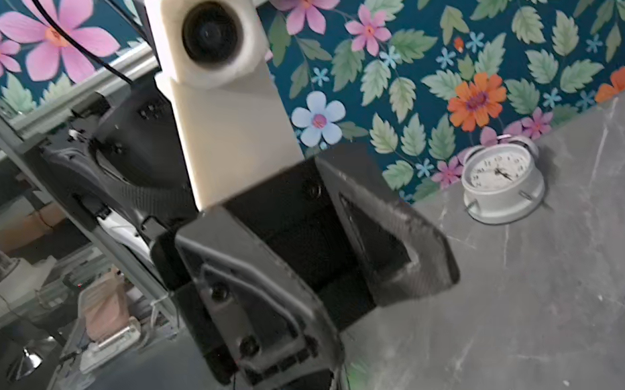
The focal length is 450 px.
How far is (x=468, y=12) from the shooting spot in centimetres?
69.4

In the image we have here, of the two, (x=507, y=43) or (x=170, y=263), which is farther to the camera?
(x=507, y=43)

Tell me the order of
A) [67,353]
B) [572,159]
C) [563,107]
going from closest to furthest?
[572,159], [563,107], [67,353]

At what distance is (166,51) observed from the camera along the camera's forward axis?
17.0 centimetres

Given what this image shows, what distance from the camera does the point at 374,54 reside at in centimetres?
71.1

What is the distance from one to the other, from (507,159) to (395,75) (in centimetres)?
22.0

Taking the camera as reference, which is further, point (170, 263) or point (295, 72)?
point (295, 72)

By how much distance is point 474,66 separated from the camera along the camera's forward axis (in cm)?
73.3

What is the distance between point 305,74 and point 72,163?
398 millimetres

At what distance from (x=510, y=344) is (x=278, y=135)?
408 mm

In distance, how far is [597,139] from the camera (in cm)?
64.8

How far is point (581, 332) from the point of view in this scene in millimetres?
450

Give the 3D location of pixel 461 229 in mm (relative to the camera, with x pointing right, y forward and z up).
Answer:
(226, 654, -48)

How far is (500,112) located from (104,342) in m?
0.814

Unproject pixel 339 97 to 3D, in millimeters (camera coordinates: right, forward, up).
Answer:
(50, 737, 148)

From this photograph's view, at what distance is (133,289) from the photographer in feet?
3.134

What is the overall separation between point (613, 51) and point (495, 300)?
50.5 centimetres

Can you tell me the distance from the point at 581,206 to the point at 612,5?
36.0 centimetres

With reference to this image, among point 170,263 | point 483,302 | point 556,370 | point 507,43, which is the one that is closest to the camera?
point 170,263

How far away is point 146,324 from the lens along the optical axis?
868mm

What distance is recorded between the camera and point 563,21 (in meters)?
0.711

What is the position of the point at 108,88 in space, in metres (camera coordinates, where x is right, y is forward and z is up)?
(-0.284, 0.675, 0.142)
